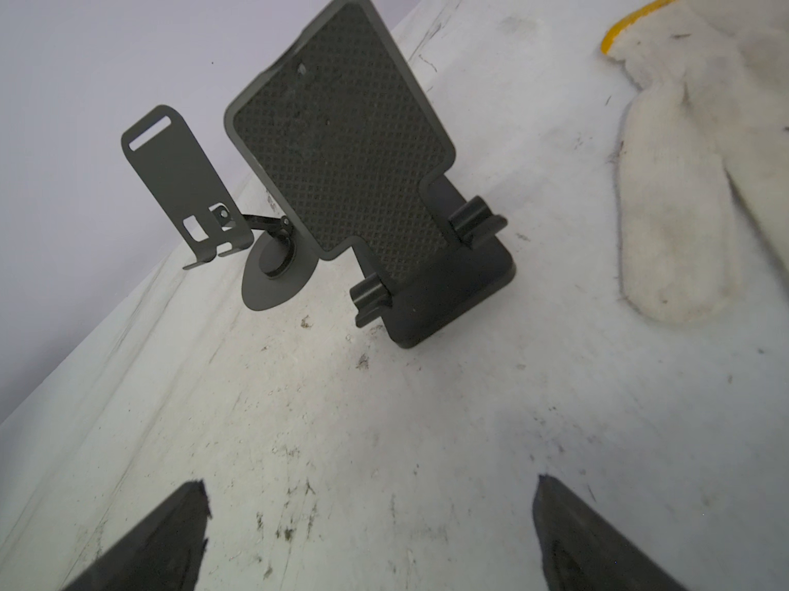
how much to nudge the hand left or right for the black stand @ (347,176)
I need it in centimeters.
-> Left: 0.5 centimetres
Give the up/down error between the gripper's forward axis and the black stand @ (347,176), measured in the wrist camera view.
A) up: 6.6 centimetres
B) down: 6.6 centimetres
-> A)
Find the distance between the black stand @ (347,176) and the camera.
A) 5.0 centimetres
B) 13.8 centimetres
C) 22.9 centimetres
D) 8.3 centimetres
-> B)
